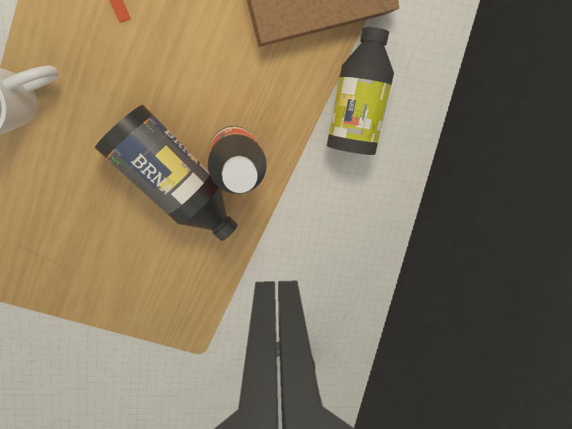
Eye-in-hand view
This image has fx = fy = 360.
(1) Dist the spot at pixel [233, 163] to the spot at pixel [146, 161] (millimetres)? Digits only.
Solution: 121
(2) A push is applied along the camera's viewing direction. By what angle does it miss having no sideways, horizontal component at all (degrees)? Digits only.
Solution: 21
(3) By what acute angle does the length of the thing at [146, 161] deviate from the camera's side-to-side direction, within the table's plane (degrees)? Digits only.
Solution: 50
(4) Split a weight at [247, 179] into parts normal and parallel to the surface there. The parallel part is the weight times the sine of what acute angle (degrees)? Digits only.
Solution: 0
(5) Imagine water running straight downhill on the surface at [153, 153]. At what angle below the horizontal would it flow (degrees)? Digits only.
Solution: 21
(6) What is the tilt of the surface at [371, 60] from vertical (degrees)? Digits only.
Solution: 53
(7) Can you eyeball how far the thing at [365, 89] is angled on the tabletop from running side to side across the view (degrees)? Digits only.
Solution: 81
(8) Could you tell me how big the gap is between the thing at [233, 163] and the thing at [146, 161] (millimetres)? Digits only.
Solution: 9
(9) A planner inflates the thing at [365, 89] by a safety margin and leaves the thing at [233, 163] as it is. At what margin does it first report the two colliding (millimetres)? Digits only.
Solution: 84
